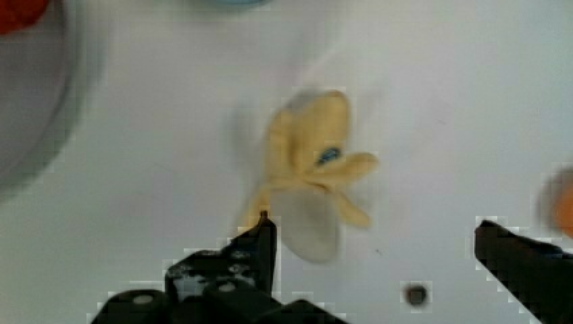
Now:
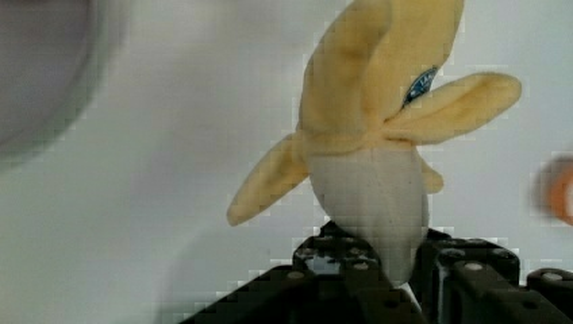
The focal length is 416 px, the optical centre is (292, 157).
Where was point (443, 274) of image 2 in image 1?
on the gripper
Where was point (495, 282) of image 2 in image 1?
on the gripper
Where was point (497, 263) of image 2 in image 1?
on the gripper
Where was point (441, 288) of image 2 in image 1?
on the gripper
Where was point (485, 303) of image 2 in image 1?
on the gripper
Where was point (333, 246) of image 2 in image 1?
on the gripper
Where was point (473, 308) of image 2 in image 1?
on the gripper
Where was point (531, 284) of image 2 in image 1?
on the gripper
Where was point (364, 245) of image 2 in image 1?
on the gripper
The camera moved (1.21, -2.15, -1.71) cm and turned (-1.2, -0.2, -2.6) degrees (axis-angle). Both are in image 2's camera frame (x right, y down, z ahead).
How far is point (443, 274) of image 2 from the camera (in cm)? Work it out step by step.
In image 1: it moves with the camera, so can't triangulate
Estimated depth ≈ 12.8 cm
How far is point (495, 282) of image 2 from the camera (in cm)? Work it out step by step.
In image 1: it moves with the camera, so can't triangulate
Estimated depth ≈ 10.6 cm
